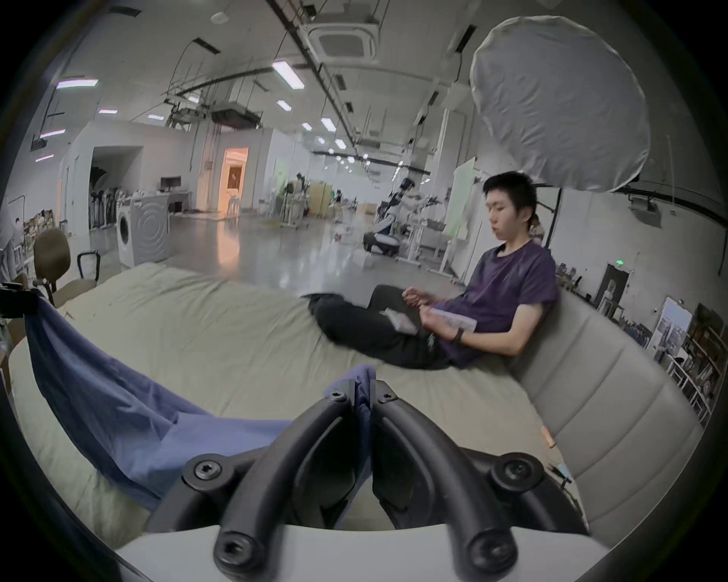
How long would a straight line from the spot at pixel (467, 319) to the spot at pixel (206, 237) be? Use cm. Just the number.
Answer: 452.7
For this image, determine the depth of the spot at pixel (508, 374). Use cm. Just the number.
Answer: 62.4
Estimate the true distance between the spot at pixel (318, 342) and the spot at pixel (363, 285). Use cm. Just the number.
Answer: 186.0
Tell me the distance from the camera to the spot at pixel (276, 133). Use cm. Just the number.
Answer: 532.1
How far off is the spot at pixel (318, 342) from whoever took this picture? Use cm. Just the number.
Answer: 66.6
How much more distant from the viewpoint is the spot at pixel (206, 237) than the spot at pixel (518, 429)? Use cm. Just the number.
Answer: 297.3
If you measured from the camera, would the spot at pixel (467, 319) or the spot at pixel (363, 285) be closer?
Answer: spot at pixel (467, 319)
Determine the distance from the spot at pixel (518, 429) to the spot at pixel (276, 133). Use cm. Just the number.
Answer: 803.7
